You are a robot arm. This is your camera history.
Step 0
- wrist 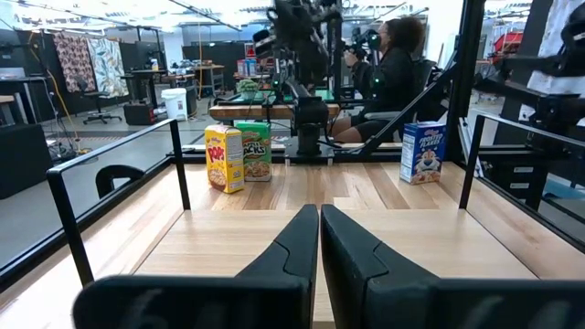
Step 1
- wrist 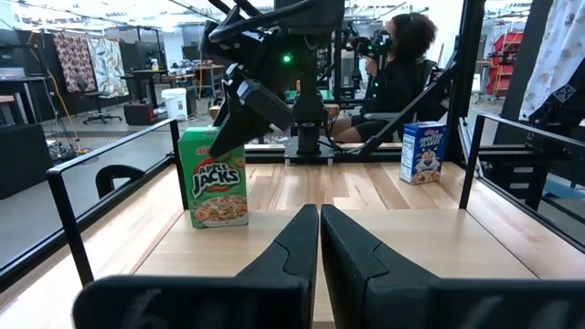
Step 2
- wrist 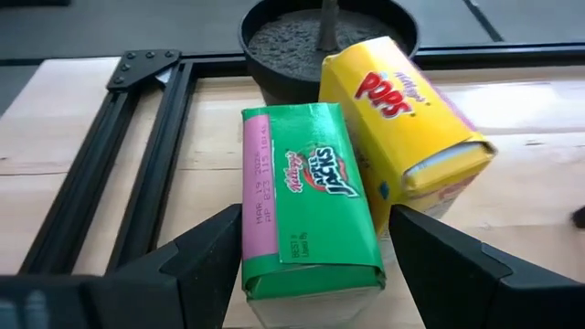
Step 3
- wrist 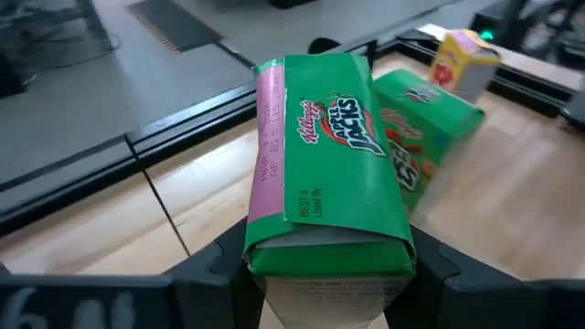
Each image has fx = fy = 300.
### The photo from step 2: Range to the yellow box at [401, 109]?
About 11.2 cm.

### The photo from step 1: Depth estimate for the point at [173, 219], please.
51.0 cm from the camera.

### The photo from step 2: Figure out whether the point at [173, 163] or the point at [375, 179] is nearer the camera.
The point at [375, 179] sits closer.

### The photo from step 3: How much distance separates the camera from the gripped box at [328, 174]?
The camera is 7.1 cm from the gripped box at [328, 174].

